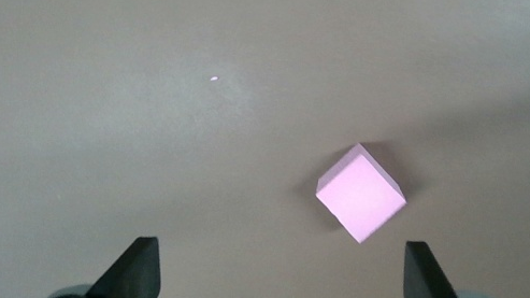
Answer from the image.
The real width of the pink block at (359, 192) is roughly 72 mm.
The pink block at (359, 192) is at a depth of 390 mm.
